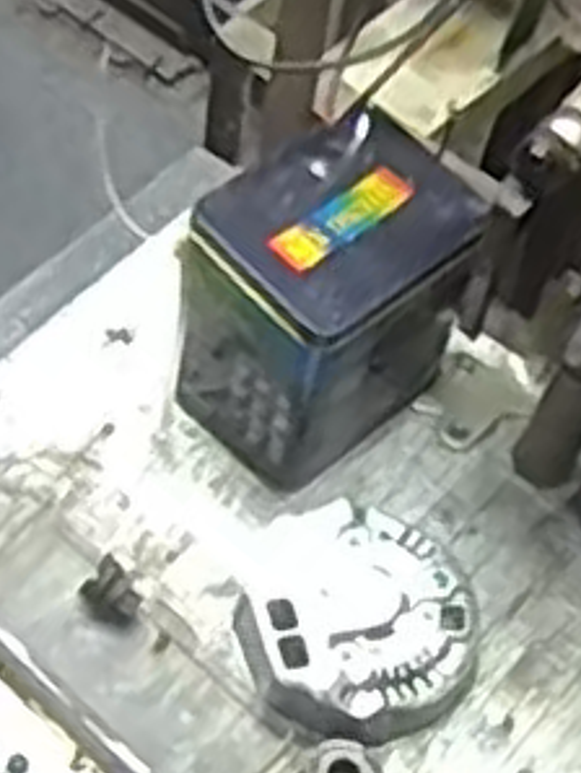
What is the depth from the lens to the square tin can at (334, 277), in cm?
76.0
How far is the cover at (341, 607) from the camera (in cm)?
72.6
